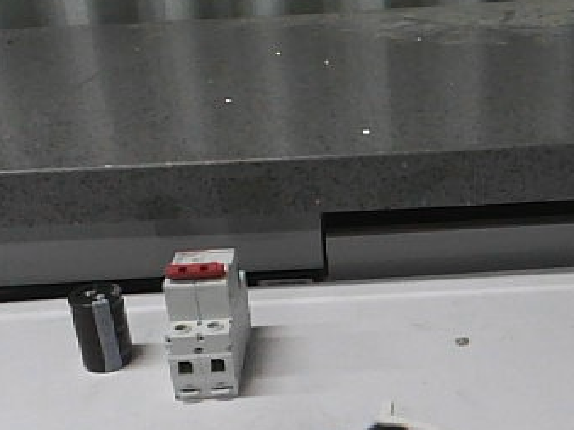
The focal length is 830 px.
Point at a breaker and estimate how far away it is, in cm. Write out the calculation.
Pixel: (206, 325)
Endpoints: (205, 251), (210, 397)
Apparent size = sqrt((210 - 205)**2 + (397 - 251)**2) = 146 px
Real size ~ 8.1 cm
Depth = focal length * real size / apparent size = 830 * 8.1 / 146 = 46.0 cm
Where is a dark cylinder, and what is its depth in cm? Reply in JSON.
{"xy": [101, 328], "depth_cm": 47.7}
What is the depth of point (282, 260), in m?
0.572
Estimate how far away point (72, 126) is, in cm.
62.8
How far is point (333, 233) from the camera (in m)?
0.568
